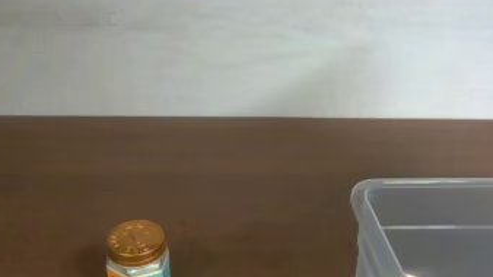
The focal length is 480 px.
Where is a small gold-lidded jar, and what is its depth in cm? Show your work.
Position in the image: (139, 252)
Opposite edges: (107, 265), (168, 265)
Apparent size = 168 − 107 = 61 px
Actual size ≈ 4.2 cm
Distance from the camera = focal length × actual size ÷ apparent size = 480 × 4.2 ÷ 61 = 33.0 cm
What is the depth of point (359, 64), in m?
0.61
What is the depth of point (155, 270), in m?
0.32
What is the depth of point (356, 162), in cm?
53.1
